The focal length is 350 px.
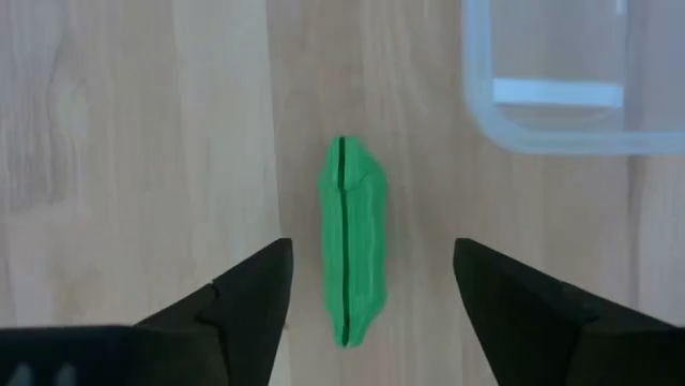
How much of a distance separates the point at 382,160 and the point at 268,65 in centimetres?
7.5

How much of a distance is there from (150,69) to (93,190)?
68 mm

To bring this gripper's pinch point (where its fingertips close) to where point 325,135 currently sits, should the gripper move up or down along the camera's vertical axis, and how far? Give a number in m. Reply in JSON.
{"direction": "up", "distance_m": 0.050}

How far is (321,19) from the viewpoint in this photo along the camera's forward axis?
0.173 meters

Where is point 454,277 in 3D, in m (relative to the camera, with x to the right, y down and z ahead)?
(0.057, 0.042, 0.180)

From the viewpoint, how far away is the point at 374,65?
0.574ft

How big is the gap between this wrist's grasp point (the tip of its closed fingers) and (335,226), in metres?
0.047

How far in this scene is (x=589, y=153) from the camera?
180 millimetres

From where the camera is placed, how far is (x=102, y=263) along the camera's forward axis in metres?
0.175

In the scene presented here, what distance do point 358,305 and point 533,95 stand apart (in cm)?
13.8

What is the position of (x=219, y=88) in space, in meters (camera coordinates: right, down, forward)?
(-0.063, -0.054, 0.173)

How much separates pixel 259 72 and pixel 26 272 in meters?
0.156

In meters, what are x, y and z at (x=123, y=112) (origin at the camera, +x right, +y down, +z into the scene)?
(-0.111, -0.042, 0.173)

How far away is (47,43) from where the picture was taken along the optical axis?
170 millimetres

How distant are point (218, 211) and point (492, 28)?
0.168 m

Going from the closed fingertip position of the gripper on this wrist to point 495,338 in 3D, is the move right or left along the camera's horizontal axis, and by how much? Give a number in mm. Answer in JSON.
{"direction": "right", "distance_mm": 27}

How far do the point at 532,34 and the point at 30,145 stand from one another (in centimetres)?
26.0

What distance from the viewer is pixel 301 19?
6.81 inches

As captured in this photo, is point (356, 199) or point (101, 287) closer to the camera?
point (356, 199)

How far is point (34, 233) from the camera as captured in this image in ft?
0.570

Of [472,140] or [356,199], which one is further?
[472,140]

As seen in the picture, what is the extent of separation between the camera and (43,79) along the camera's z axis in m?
0.170

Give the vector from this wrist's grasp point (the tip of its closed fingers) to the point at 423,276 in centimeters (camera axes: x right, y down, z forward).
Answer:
(3.0, 2.3, 7.0)

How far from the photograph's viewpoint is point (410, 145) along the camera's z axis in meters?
0.178
